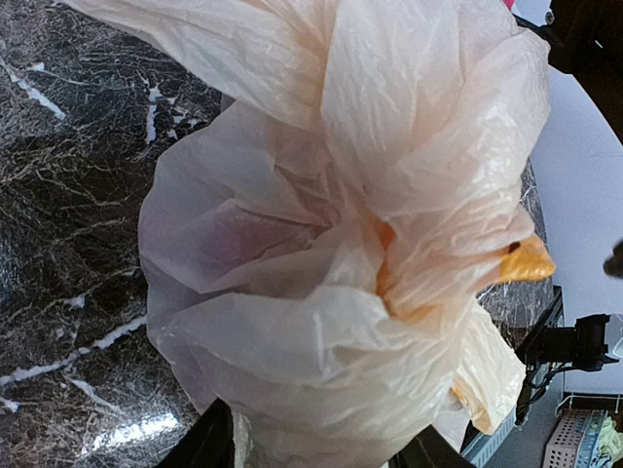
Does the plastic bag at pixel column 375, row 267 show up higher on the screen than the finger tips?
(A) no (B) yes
(B) yes

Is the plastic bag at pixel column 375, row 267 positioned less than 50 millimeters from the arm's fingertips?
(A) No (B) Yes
(A) No

